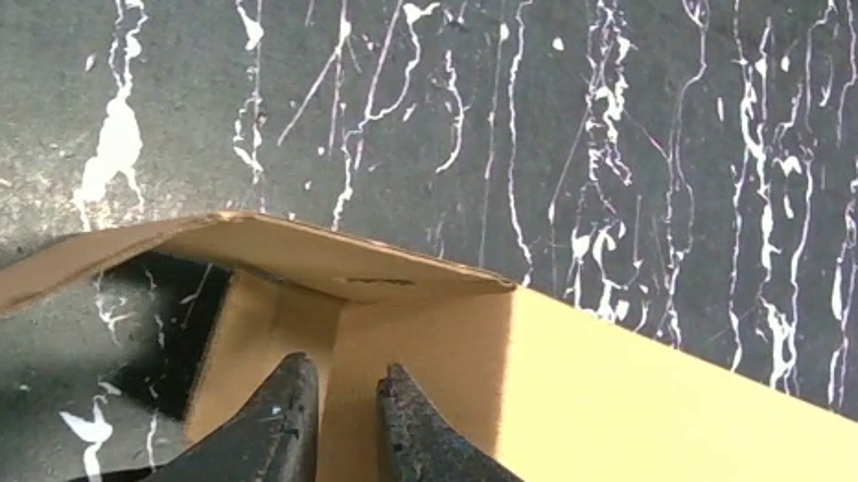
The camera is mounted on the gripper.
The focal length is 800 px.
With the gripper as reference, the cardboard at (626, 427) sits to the right.
